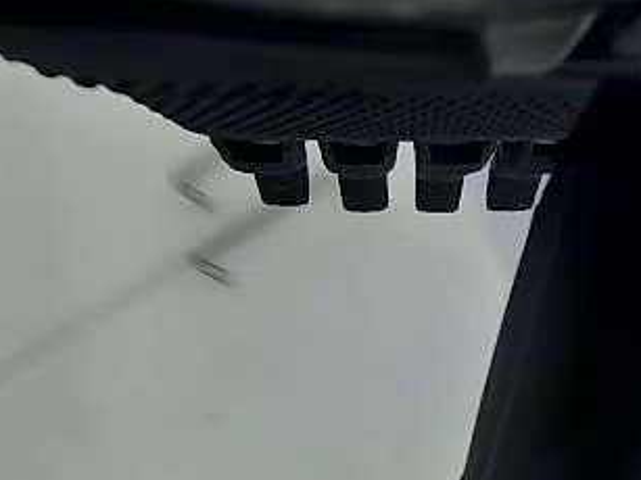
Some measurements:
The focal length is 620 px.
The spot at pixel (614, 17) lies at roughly 0.05 m from the camera.
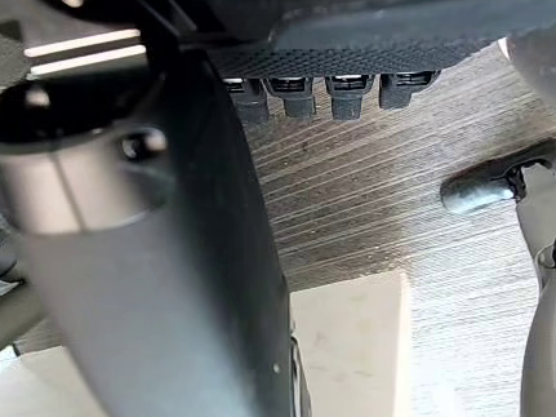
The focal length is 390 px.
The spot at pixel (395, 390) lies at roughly 0.49 m from the camera.
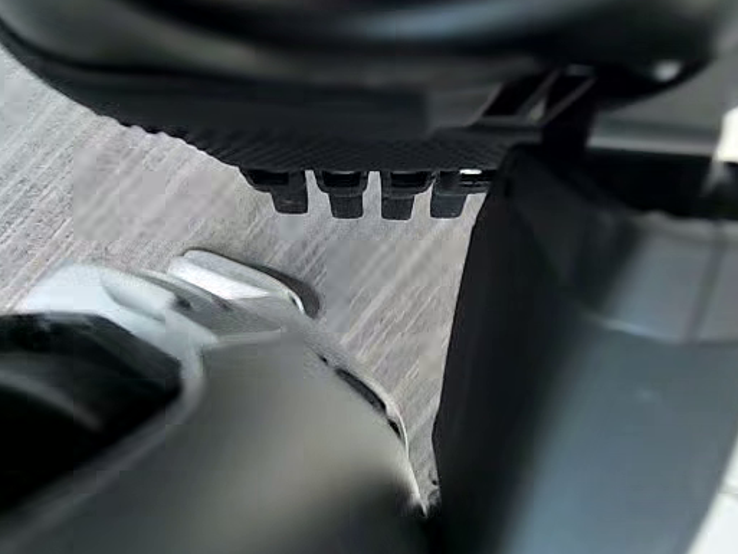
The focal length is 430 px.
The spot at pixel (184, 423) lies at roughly 0.07 m from the camera.
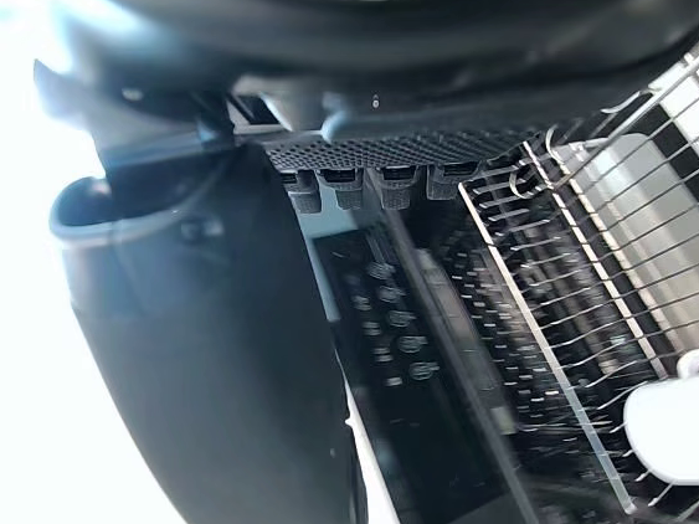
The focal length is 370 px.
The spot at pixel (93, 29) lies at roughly 0.04 m from the camera.
